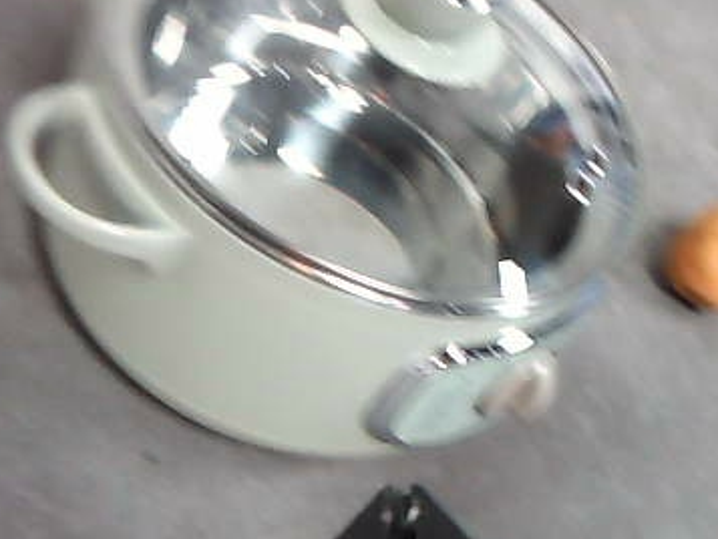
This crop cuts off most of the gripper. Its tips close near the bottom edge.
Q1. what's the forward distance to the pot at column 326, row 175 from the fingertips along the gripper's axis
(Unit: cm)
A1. Looks like 39.4 cm.

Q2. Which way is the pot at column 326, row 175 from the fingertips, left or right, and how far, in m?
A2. It's 0.042 m left.

